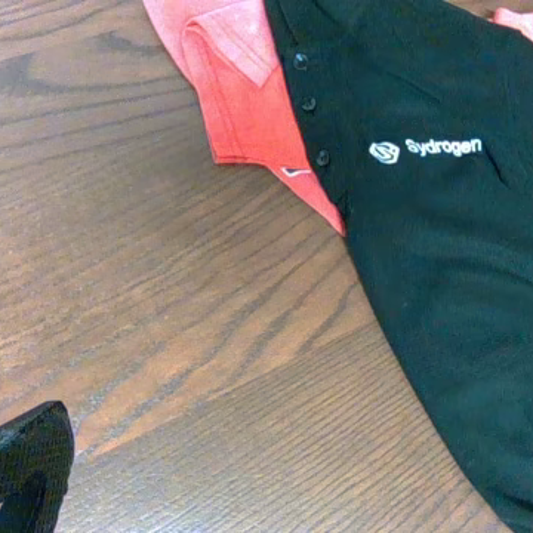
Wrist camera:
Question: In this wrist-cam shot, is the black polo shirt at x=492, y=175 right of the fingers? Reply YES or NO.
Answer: YES

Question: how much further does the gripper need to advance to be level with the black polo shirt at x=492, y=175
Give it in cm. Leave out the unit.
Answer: 28.1

